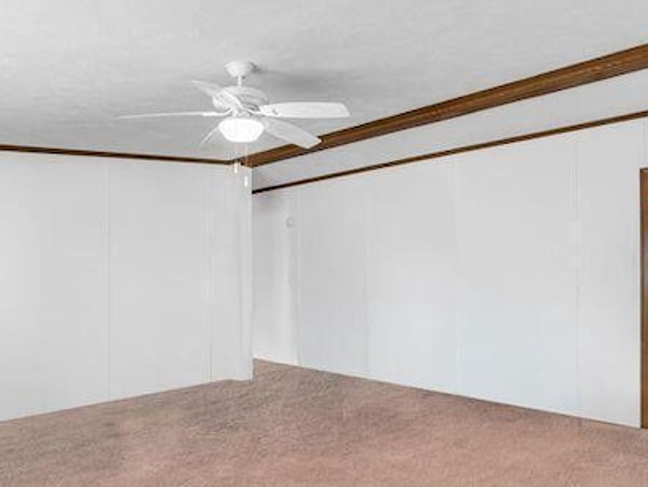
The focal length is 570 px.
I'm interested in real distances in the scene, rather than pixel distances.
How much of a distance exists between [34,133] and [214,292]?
97.8 inches

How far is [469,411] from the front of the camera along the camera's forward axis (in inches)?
201

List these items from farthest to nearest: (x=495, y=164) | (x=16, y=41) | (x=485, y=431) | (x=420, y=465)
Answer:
1. (x=495, y=164)
2. (x=485, y=431)
3. (x=420, y=465)
4. (x=16, y=41)

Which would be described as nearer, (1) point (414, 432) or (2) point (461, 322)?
(1) point (414, 432)

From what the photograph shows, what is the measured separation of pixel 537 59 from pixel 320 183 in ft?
13.2

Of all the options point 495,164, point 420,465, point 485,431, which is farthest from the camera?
point 495,164

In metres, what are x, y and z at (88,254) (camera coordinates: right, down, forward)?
(-2.38, 0.12, 5.78)

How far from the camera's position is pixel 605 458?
3835mm

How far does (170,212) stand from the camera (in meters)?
6.30

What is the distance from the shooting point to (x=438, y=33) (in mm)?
3051

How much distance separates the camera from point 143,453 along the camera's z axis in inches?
163

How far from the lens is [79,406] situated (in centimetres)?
563

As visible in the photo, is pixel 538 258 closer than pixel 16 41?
No

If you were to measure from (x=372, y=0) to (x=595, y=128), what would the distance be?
2.93 m

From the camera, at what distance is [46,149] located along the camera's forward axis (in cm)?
556

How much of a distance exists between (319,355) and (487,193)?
10.0ft

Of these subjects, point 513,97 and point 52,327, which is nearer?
point 513,97

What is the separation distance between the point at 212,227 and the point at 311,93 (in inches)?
117

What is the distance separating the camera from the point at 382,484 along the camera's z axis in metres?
3.48

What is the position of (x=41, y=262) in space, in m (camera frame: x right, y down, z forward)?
(-2.73, 0.19, 5.53)

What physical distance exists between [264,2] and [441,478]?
2928 millimetres

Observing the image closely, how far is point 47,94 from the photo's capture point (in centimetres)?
397

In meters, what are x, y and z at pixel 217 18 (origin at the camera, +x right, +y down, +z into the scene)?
(-0.52, -1.09, 2.81)
